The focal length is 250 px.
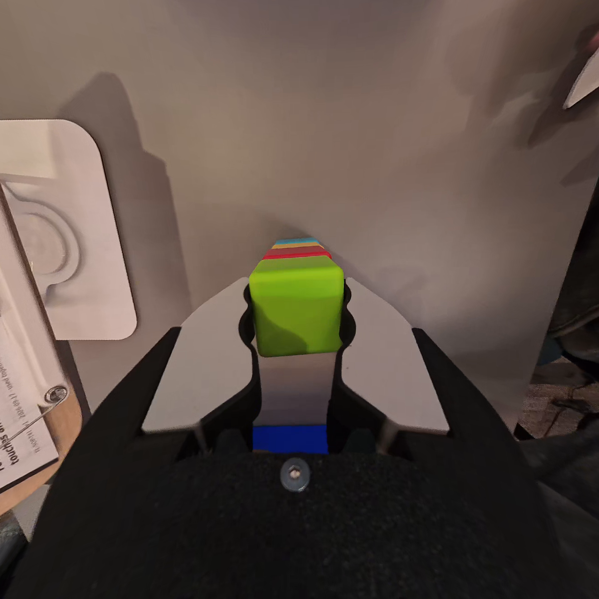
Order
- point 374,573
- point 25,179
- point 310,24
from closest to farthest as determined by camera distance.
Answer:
point 374,573, point 310,24, point 25,179

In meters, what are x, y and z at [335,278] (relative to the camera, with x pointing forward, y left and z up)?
(0.109, -0.016, 0.009)

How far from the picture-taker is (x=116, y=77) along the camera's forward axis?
22.6 cm

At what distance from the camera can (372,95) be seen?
227 mm

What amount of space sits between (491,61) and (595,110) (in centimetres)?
10.8

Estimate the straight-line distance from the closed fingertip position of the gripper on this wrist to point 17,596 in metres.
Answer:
0.125

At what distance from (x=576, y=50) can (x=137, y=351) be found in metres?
0.528

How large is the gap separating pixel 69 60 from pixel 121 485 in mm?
346

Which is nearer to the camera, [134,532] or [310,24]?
[134,532]

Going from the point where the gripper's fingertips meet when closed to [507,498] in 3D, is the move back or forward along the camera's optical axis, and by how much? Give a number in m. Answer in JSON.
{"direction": "back", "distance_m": 0.094}

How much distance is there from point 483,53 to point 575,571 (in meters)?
0.446

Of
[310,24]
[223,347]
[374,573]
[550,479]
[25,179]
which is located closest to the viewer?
[374,573]

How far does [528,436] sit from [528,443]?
0.351 m

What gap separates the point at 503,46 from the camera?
21.4cm

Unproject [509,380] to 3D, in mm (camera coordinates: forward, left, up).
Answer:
(317, -265, -103)

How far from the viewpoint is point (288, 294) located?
0.110 m

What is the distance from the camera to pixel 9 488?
170 millimetres

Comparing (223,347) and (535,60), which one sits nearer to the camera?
(223,347)

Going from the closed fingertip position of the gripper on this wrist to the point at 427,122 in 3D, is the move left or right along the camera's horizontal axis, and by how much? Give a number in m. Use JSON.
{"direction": "right", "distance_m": 0.120}

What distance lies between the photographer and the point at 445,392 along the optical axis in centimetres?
6.9

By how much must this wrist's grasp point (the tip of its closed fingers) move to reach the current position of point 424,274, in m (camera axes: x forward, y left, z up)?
(0.134, -0.139, 0.018)

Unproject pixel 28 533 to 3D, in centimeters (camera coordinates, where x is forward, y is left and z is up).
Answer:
(42.4, 45.8, -39.4)

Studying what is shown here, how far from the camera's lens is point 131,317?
294 mm

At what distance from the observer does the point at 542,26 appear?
0.210m

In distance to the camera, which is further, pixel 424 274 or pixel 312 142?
pixel 424 274

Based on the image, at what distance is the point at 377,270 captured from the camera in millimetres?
277

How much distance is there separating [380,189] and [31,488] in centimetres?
37.4
